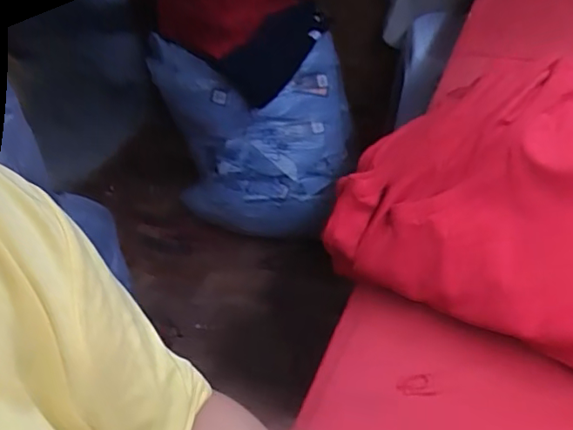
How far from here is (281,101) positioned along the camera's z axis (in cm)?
154.5

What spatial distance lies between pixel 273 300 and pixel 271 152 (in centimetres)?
43.0

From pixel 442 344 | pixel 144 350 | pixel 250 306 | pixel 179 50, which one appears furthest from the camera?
pixel 250 306

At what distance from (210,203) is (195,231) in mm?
106

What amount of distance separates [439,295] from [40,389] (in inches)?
14.30

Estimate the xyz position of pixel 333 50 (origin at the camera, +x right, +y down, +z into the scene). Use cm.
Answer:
(13.2, -46.8, 161.7)

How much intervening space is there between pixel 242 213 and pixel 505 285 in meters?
1.289

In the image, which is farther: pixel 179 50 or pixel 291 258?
pixel 291 258

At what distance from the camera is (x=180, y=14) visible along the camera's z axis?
1.248m

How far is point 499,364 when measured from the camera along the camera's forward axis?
1.637 ft

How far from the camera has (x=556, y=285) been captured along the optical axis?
18.71 inches

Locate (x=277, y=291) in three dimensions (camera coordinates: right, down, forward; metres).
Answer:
(-0.027, 0.225, 1.687)

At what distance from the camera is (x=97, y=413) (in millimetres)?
282

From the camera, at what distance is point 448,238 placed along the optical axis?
52.2cm

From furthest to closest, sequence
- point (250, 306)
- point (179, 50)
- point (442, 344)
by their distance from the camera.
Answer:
1. point (250, 306)
2. point (179, 50)
3. point (442, 344)

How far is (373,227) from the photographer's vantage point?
0.551 metres

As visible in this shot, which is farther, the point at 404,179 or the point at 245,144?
the point at 245,144

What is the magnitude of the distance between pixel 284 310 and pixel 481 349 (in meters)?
1.173

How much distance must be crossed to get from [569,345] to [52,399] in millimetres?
408

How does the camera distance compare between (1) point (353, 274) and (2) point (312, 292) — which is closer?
(1) point (353, 274)

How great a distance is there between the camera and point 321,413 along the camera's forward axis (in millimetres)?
485

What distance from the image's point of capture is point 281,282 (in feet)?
5.631

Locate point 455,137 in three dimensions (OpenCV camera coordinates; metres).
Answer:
(0.168, -0.077, 0.567)
